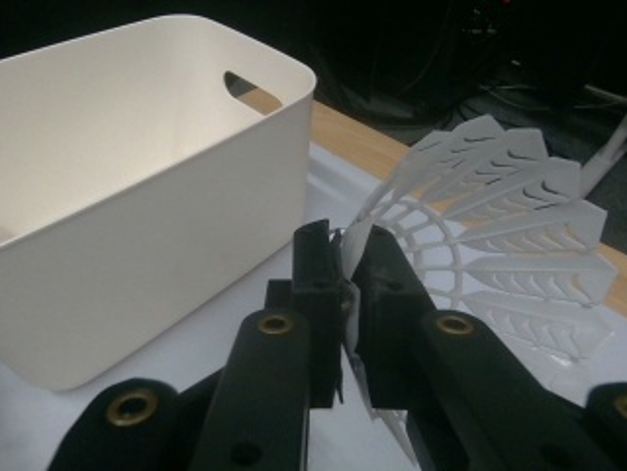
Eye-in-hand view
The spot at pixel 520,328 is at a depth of 161 millimetres.
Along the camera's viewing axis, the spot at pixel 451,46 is 1403 millimetres out.
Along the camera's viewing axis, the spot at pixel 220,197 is 263 millimetres out.
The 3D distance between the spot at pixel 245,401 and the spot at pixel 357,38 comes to 1581 millimetres.
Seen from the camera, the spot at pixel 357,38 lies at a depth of 1465 millimetres.
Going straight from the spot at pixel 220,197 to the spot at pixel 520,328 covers 179 millimetres.
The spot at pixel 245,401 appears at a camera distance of 55 millimetres.
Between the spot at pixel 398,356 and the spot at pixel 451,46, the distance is 1533 millimetres.
